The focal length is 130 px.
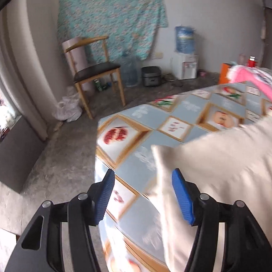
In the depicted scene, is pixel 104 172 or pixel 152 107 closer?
pixel 104 172

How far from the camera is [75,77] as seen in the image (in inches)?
37.62

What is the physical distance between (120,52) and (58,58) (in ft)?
2.559

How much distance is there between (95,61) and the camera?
4.583ft

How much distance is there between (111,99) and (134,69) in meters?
0.472

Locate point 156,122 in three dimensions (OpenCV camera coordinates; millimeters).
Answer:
(51, -35, 321)

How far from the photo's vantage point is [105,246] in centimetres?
16.0

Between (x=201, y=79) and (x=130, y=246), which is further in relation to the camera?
(x=201, y=79)

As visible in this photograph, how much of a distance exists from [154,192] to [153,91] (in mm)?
1326

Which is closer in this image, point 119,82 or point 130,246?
point 130,246

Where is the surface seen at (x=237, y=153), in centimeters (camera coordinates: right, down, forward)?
(19.2, 3.0, 18.7)

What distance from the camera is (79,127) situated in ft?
3.673

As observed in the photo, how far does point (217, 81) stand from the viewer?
58.46 inches

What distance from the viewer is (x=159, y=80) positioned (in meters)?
1.394

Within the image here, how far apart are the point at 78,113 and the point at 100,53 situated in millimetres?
823

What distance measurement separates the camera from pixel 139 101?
4.129 ft

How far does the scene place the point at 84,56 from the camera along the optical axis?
1252mm

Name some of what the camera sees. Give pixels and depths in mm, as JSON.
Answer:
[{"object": "cream garment", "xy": [235, 167], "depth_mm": 181}, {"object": "wooden chair", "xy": [94, 73], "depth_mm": 933}]
